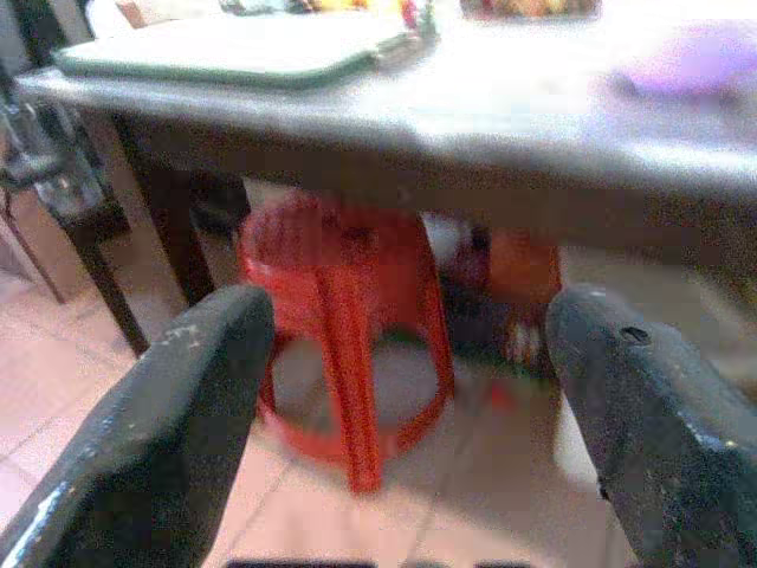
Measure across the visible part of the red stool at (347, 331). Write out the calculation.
Actual size ≈ 49.8 cm
Edge pixels: (331, 208), (368, 490)
Size in the image = sqrt((368 - 331)^2 + (490 - 208)^2) = 284 px
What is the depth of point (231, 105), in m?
0.416
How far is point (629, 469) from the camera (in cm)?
7.1
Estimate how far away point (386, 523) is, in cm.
83.5
